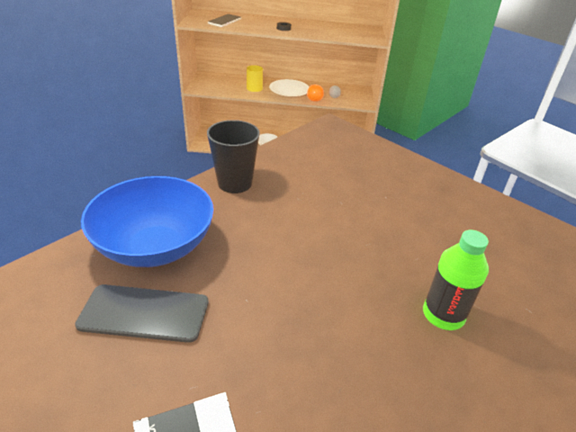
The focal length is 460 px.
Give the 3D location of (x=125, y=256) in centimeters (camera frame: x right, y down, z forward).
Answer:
(-20.4, 5.0, 58.7)

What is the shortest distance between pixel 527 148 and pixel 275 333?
4.448 ft

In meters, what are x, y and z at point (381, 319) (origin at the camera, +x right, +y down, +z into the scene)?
(0.123, 0.137, 0.600)

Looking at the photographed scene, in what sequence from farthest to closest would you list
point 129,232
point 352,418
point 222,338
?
point 129,232 → point 222,338 → point 352,418

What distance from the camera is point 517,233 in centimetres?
75.2

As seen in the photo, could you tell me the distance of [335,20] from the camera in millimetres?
2098

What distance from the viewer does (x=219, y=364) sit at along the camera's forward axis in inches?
21.23

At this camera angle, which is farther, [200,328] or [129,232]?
[129,232]

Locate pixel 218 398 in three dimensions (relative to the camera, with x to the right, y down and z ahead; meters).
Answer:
(-0.057, 0.150, 0.379)

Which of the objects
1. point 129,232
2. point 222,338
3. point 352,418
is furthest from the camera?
point 129,232

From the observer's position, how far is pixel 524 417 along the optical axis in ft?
1.648

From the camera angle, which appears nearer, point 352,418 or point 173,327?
point 352,418

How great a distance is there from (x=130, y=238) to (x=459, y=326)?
1.585 feet

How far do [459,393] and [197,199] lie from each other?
1.475 feet

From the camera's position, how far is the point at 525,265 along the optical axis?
2.270 feet

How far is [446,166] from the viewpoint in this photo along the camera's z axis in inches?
90.99

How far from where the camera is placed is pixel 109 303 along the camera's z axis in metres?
0.592

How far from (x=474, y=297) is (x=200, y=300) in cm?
34.8

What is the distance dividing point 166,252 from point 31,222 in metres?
1.489

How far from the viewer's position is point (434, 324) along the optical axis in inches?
23.47

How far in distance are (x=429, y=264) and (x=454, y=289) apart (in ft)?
0.460

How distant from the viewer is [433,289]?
58.0cm
